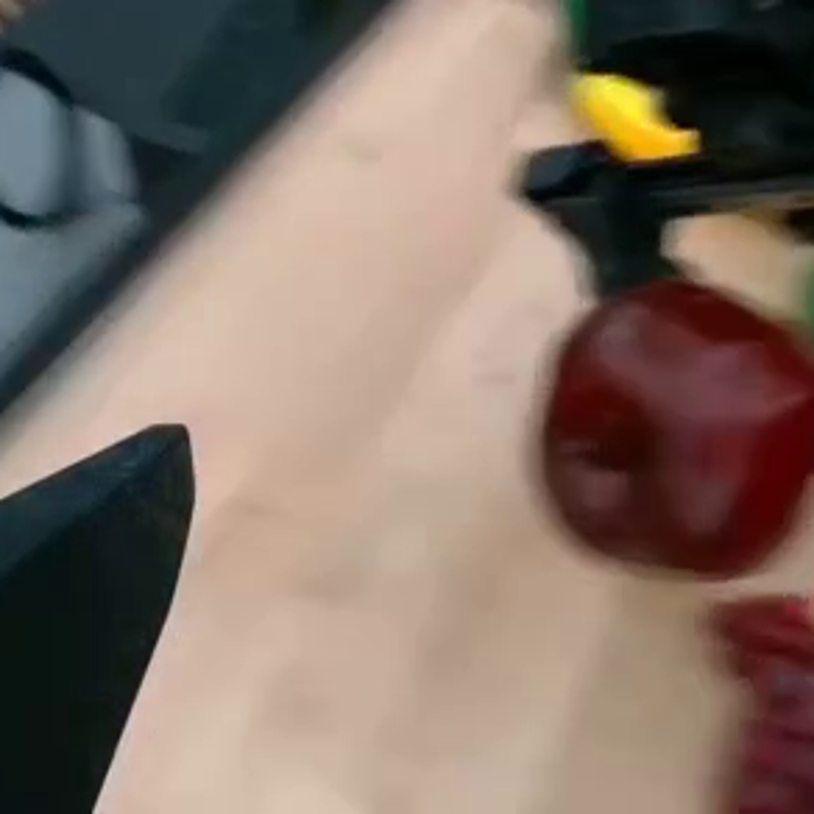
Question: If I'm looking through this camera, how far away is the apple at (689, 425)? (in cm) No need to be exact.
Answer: 20 cm

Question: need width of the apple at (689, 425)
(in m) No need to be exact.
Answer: 0.06 m

